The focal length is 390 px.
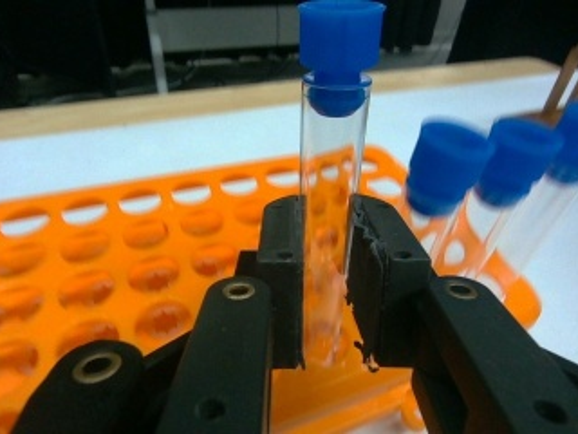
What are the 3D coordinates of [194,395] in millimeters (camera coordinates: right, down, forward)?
(-12, 23, 50)

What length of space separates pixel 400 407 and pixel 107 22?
207.2 cm

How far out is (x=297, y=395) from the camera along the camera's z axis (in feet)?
0.327

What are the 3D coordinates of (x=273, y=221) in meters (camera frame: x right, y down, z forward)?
(-0.004, 0.001, 0.092)

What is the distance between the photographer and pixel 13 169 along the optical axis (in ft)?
0.862

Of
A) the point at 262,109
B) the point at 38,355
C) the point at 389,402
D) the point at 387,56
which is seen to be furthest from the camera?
the point at 387,56

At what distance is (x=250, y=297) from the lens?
7.0 centimetres

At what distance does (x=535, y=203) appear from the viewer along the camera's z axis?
12.0cm

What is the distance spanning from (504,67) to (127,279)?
1.954 ft

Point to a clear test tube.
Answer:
(327, 181)

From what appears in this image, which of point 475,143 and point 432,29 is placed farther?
point 432,29

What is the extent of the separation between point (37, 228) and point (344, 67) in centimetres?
15.8

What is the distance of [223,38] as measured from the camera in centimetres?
159.6

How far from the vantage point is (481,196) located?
0.105 meters

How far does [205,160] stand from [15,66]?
1.830 m

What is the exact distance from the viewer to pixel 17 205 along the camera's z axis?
0.539 ft

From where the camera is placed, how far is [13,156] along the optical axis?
27.5 centimetres

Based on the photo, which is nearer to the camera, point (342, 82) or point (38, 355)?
point (342, 82)
